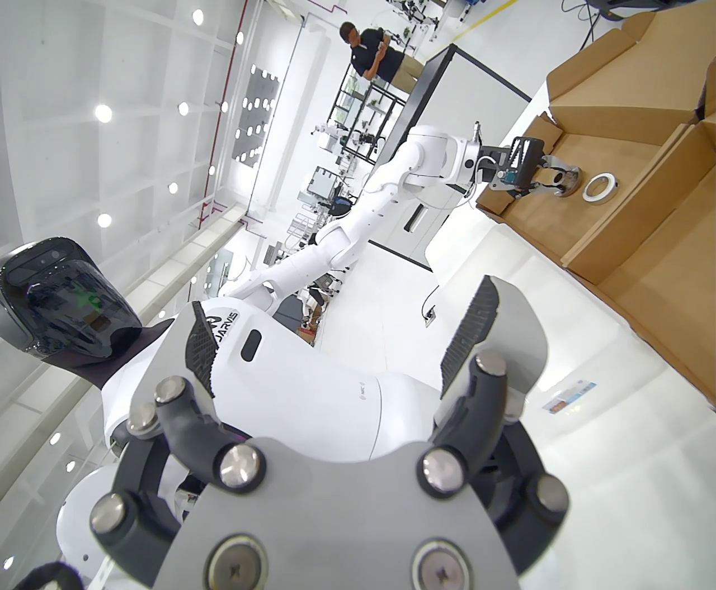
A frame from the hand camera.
> Can you tell how far point [521, 85] is from the camera? [meters] Round it. Return JSON.
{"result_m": 1.9}
> As seen in the photo, which lies farther from the camera: point [432, 97] or point [280, 407]? Return JSON.
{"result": "point [432, 97]"}
> Is point [148, 350] less than 0.3 m away from where the picture was taken? Return JSON.
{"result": false}
> Where along the depth axis is point [375, 270], counting from the camera? [meters] Round it. Return JSON.
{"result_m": 4.2}
> Going by depth from the camera, is point [260, 69] the nearer one relative to point [85, 193]? Return JSON.
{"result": false}
> Please compute the straight-line distance between point [260, 69] and point [85, 193]. [meters] Round it. Return JSON.
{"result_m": 4.5}
